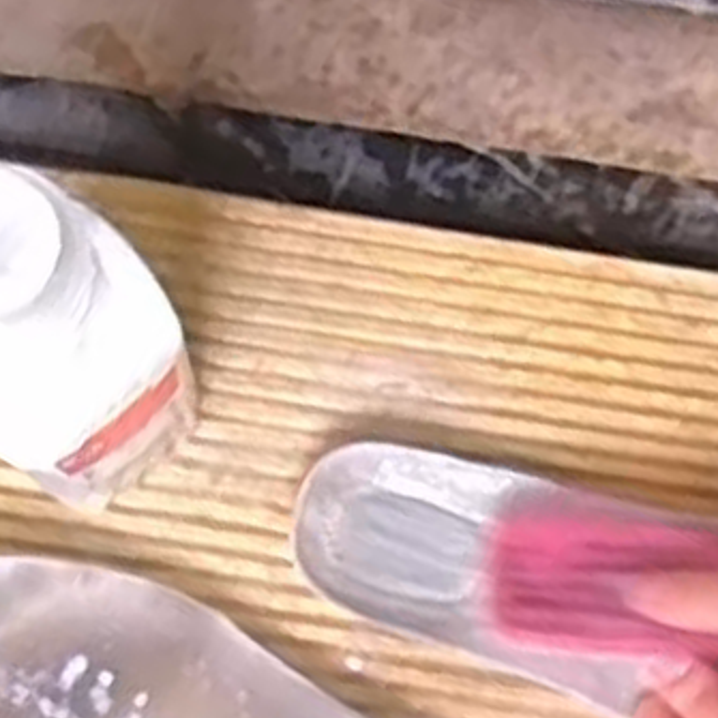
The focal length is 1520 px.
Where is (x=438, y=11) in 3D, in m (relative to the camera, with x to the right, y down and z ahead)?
(0.028, -0.124, 0.553)

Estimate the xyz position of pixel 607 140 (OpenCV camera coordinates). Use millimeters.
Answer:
(88, -77, 552)

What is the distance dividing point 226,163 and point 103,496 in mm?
127

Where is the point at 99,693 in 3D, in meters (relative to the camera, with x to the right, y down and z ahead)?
(-0.084, 0.108, 0.485)

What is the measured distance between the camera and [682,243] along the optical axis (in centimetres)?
55.1

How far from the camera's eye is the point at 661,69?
55.7 cm

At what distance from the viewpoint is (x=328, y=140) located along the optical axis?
546 millimetres

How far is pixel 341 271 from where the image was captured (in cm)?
52.2

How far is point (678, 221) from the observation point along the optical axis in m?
0.55

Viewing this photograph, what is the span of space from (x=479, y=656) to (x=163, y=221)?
0.590 feet

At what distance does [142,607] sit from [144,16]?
0.21m

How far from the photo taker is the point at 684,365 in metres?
0.52

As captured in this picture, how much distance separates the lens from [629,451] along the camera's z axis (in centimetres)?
51.7

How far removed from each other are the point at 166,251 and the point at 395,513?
11.8 centimetres

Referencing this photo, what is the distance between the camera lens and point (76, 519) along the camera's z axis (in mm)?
497

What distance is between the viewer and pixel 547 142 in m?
0.55
